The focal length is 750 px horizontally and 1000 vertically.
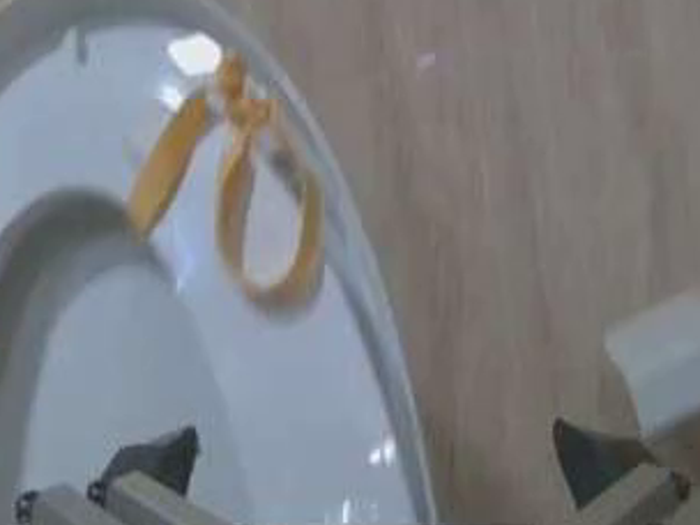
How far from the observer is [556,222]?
0.639m

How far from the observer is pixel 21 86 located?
1.465 feet

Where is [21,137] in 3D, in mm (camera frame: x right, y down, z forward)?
(-194, -56, 435)

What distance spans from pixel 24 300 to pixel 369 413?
225mm

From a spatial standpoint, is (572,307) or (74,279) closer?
(74,279)

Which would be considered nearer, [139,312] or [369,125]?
[139,312]

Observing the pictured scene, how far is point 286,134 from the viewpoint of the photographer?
0.393 m

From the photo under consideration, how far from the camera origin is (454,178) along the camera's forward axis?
0.652m

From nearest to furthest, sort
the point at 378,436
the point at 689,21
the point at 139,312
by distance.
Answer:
the point at 378,436
the point at 139,312
the point at 689,21

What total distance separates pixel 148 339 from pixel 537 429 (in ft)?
1.171

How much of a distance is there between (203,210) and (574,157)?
0.362 metres

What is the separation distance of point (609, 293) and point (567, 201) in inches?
2.70

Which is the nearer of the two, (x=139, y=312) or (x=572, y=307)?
(x=139, y=312)

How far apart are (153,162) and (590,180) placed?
0.388 m

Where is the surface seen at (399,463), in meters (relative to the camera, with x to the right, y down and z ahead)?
(0.024, 0.072, 0.358)

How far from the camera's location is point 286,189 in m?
0.387

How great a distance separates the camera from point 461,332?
0.656 m

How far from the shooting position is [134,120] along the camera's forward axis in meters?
0.420

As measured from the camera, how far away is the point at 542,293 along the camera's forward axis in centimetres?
64.3

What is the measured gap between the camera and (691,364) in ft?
1.709

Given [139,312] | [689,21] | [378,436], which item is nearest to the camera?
[378,436]

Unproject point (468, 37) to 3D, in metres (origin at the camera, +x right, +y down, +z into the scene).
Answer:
(0.104, -0.148, 0.645)

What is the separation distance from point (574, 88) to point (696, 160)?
11.0cm
